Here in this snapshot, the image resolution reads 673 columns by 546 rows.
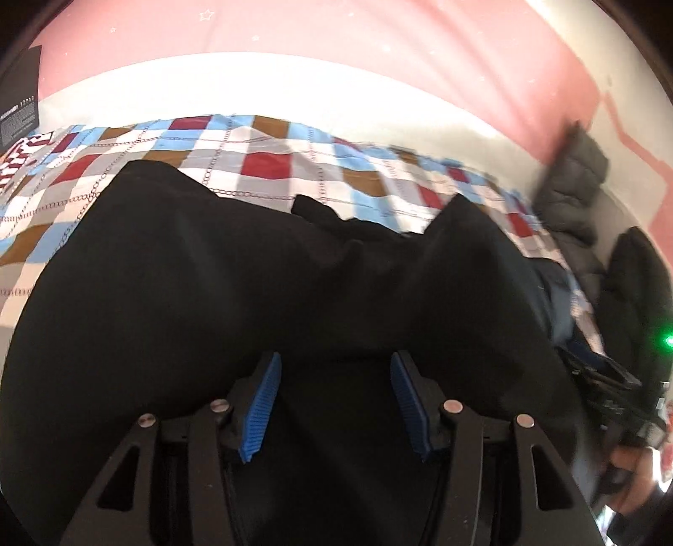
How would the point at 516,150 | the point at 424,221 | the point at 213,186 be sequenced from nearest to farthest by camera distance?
the point at 213,186
the point at 424,221
the point at 516,150

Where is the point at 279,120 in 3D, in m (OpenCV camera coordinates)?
(-0.102, -0.324, 0.414)

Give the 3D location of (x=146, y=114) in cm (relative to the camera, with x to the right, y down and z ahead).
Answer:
(-38.1, -35.6, 33.1)

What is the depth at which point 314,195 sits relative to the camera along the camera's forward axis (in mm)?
317

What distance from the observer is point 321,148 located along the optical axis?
1.335 feet

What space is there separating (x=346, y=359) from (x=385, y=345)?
2.0 cm

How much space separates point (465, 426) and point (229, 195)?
0.306m

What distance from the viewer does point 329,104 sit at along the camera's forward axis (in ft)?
1.403

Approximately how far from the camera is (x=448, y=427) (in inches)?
2.70

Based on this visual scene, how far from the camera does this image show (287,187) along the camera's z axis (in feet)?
1.025

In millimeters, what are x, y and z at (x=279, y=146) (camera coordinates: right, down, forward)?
(-86, -231, 367)

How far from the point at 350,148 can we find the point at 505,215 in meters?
0.418

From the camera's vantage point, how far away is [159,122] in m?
0.321

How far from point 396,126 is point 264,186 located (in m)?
0.375

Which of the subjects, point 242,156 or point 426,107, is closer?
point 242,156

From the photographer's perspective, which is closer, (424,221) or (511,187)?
(424,221)

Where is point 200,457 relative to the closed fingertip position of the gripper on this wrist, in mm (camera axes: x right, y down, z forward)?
(-35, 10, -80)

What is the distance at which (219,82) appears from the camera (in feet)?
1.112

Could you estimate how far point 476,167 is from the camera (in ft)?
1.923

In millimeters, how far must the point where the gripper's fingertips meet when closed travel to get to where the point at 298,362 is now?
21

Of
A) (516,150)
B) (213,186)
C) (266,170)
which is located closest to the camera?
(213,186)

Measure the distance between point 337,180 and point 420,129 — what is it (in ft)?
1.059

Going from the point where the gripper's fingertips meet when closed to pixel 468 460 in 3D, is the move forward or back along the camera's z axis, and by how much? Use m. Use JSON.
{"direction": "back", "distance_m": 0.080}

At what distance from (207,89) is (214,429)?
1.811 ft

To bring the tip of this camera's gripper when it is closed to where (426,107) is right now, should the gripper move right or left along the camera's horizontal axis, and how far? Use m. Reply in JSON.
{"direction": "right", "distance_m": 0.209}

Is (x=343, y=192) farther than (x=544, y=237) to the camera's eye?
No

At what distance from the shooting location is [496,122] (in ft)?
1.550
